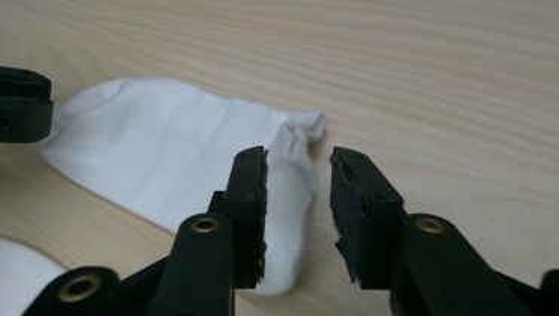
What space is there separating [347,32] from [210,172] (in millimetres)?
123

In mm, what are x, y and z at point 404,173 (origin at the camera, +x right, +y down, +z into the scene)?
(59, 7, 155)

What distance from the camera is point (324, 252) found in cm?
13.8

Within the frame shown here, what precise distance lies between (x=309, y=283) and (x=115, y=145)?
133mm

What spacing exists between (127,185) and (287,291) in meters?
0.101

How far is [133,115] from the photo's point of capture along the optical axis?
197mm

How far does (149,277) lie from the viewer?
64mm

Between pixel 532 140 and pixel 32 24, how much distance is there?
0.356m

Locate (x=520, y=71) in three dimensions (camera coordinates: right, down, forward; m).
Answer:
(0.127, -0.046, 0.175)

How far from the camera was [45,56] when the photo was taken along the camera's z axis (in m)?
0.239

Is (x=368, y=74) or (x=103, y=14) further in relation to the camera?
(x=103, y=14)

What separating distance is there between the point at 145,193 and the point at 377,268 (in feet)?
0.427

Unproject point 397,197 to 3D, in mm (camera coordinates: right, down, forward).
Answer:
(26, 9, 74)

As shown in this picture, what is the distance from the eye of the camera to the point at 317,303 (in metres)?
0.133

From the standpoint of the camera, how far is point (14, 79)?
0.523ft

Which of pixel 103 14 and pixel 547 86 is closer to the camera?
pixel 547 86

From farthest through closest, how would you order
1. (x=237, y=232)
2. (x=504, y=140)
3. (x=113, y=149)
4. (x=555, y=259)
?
1. (x=113, y=149)
2. (x=504, y=140)
3. (x=555, y=259)
4. (x=237, y=232)

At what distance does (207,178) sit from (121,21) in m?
0.163

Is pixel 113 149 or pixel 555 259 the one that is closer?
pixel 555 259

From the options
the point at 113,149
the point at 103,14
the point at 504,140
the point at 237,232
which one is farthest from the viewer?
the point at 103,14

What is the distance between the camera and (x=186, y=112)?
0.625ft

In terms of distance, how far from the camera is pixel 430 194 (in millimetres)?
149

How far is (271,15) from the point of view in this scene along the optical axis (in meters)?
0.224
